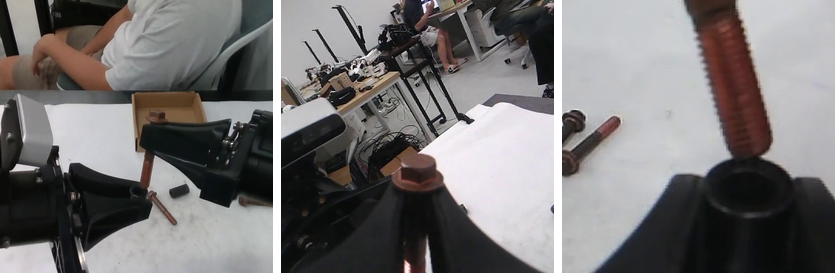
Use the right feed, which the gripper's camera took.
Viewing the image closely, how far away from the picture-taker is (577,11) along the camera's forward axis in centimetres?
63.2

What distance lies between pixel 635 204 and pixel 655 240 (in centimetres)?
34.6

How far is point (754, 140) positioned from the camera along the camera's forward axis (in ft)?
0.335

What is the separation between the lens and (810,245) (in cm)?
9.3

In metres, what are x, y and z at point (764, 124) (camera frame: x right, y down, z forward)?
(0.012, -0.002, 0.102)

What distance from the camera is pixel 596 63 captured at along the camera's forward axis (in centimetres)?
56.0

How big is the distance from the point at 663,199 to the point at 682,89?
44.1cm

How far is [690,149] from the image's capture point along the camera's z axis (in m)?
0.483

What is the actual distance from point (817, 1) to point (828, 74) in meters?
0.164

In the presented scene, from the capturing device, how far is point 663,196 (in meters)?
0.108

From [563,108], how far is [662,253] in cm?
43.4

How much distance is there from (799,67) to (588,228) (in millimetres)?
285

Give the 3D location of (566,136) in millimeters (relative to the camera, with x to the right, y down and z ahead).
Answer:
(-104, -1, 468)

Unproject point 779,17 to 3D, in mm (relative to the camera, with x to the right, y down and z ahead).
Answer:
(95, -141, 669)

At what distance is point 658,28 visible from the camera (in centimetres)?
62.2

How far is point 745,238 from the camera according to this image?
10.4 cm

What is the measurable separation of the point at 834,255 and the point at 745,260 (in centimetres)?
2.3

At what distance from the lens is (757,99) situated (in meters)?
0.100
